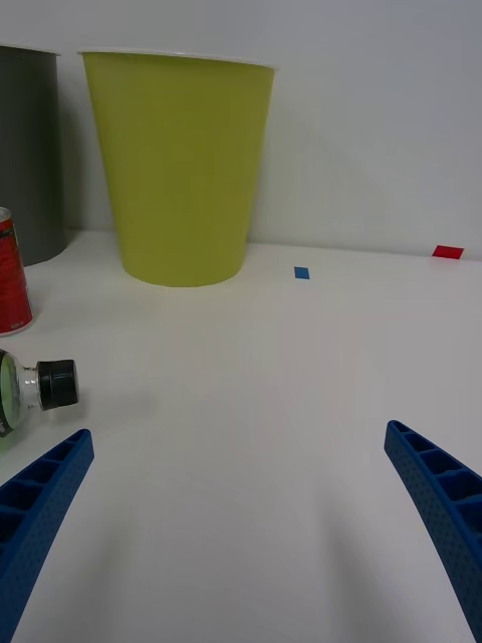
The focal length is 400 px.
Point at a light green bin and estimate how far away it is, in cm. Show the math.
Location: (181, 166)
Edges: (160, 285), (177, 55)
Span in pixels = √((177 - 160)² + (285 - 55)²) = 231 px
Physical span ≈ 22.9 cm
Depth = focal length × physical span / span in pixels = 400 × 22.9 / 231 = 39.7 cm
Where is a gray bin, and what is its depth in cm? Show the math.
Location: (29, 152)
Edges: (25, 49), (34, 263)
Span in pixels = √((34 - 25)² + (263 - 49)²) = 214 px
Physical span ≈ 22.6 cm
Depth = focal length × physical span / span in pixels = 400 × 22.6 / 214 = 42.2 cm
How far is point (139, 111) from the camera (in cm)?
35.5
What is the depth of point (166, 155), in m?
0.376
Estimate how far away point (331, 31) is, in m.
0.466
